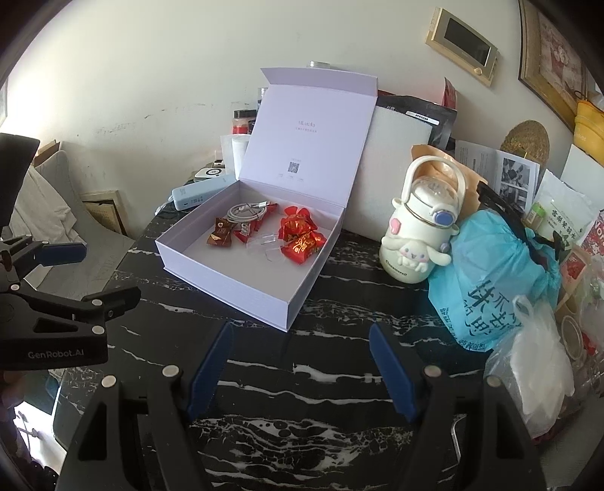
pixel (308, 449) z distance from camera (mm): 180
pixel (359, 187) z distance from camera (mm): 383
pixel (208, 98) z distance from camera (mm): 500
